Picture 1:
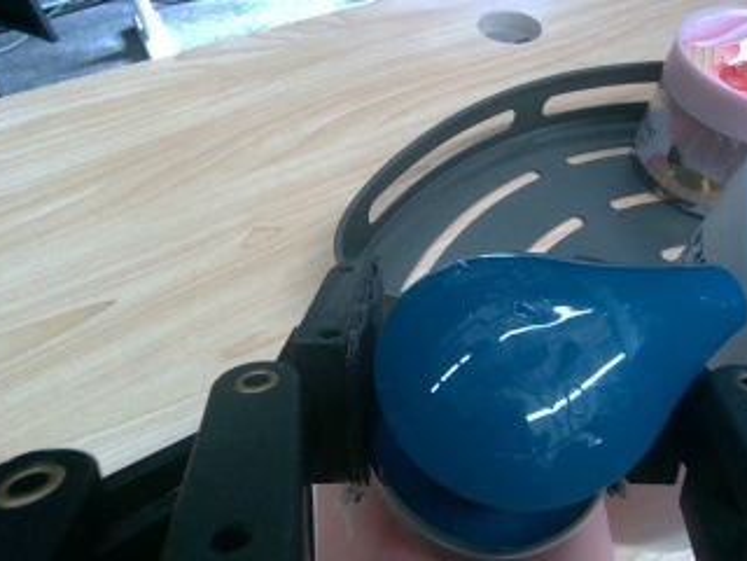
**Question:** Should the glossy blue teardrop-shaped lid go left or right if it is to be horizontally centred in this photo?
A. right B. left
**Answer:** B. left

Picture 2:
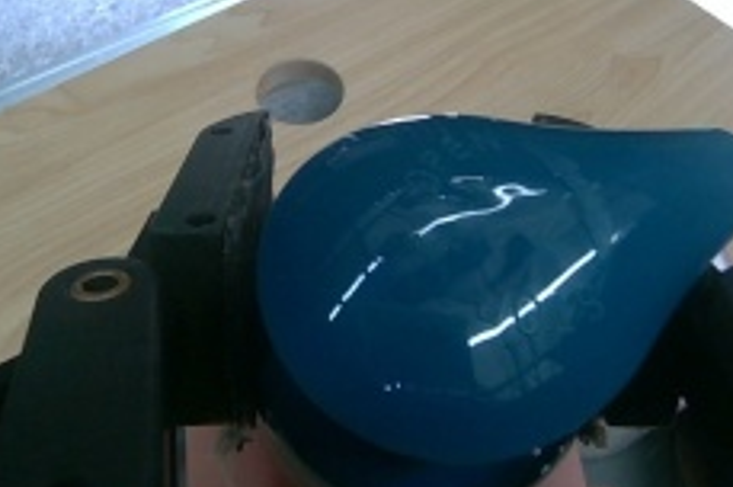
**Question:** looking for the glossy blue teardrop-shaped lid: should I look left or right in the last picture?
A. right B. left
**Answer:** A. right

